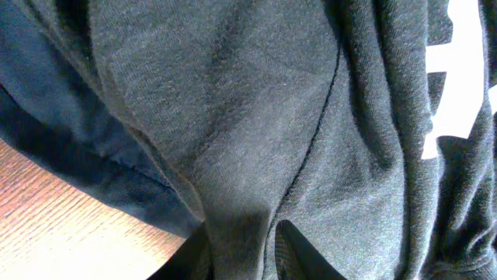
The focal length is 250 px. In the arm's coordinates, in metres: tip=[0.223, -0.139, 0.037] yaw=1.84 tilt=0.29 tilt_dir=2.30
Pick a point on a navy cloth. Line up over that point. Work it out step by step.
Navy cloth: pixel (46, 101)
Spot straight below the gripper: (224, 178)
Error right in the image ≈ -0.078 m
Error up in the image ≈ 0.044 m
Image right, in the arm's axes = (cos(yaw), sin(yaw)) = (cos(1.84), sin(1.84)) = (-0.266, 0.964)
Image up, in the arm's axes = (-sin(yaw), cos(yaw)) = (-0.964, -0.266)
Move = error right × image right + error up × image up = -0.078 × (-0.266, 0.964) + 0.044 × (-0.964, -0.266) = (-0.022, -0.087) m
Goal = tip + move = (0.223, -0.139) + (-0.022, -0.087) = (0.201, -0.226) m
Length of the move = √((-0.022)² + (-0.087)²) = 0.090 m
Lined up to begin with (within 0.02 m)? 0.090 ≥ 0.02, so no
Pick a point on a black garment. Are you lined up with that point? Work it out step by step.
Black garment: pixel (256, 101)
Spot straight below the gripper: (224, 178)
Error right in the image ≈ 0.014 m
Error up in the image ≈ 0.043 m
Image right, in the arm's axes = (cos(yaw), sin(yaw)) = (cos(1.84), sin(1.84)) = (-0.266, 0.964)
Image up, in the arm's axes = (-sin(yaw), cos(yaw)) = (-0.964, -0.266)
Move = error right × image right + error up × image up = 0.014 × (-0.266, 0.964) + 0.043 × (-0.964, -0.266) = (-0.045, 0.002) m
Goal = tip + move = (0.223, -0.139) + (-0.045, 0.002) = (0.178, -0.137) m
Length of the move = √((-0.045)² + 0.002²) = 0.045 m
Lined up (within 0.02 m)? 0.045 ≥ 0.02, so no
